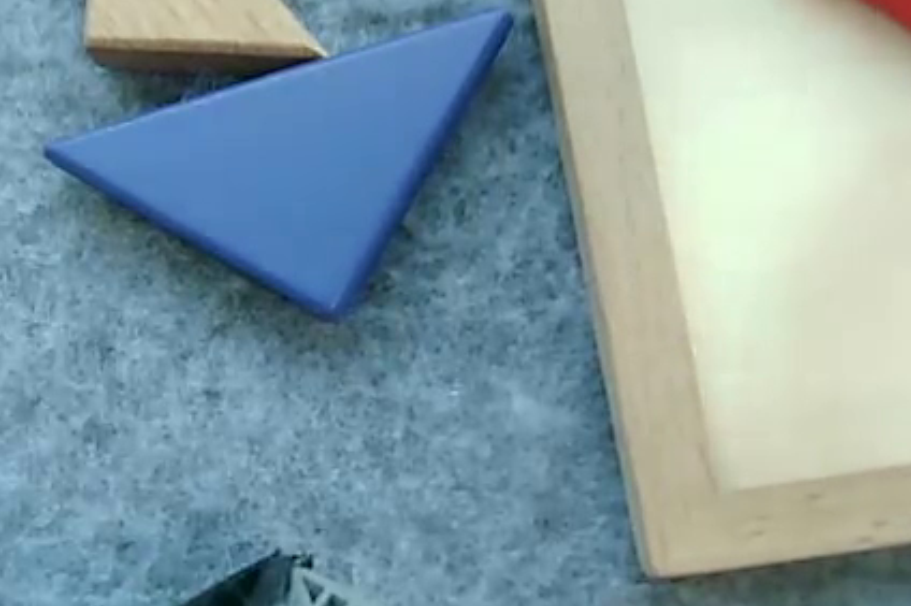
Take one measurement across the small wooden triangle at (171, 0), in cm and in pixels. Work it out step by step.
Physical size ≈ 2.6 cm
Edge pixels: (89, 0), (280, 0)
Apparent size = 280 - 89 = 191 px
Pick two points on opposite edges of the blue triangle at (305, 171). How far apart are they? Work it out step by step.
Physical size ≈ 3.3 cm
Edge pixels: (274, 73), (348, 309)
Apparent size = sqrt((348 - 274)^2 + (309 - 73)^2) = 247 px
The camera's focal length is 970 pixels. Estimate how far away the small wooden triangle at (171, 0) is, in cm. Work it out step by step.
Distance from the camera = focal length * physical size / apparent size = 970 * 2.6 / 191 = 13.2 cm
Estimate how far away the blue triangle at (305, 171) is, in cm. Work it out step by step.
Distance from the camera = focal length * physical size / apparent size = 970 * 3.3 / 247 = 13.0 cm
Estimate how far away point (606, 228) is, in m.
0.12
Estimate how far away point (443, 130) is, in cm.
12.7
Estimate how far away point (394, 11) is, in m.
0.14
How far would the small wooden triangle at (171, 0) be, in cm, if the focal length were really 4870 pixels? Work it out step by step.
Distance from the camera = focal length * physical size / apparent size = 4870 * 2.6 / 191 = 66.3 cm
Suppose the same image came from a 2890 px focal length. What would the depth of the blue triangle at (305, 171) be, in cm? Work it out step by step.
Distance from the camera = focal length * physical size / apparent size = 2890 * 3.3 / 247 = 38.6 cm
